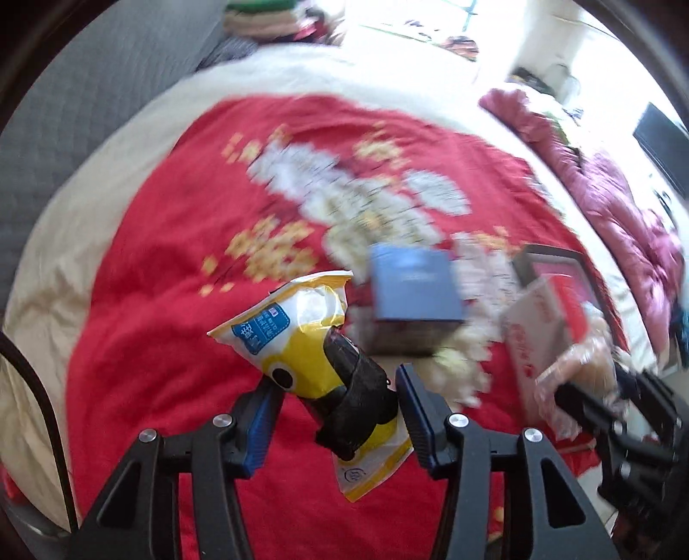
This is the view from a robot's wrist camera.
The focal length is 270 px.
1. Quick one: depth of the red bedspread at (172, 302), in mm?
205 millimetres
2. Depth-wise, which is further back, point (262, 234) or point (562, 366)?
Point (262, 234)
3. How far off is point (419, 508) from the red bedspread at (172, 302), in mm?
280 millimetres
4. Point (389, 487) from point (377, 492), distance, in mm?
11 millimetres
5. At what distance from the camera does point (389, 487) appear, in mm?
171 millimetres
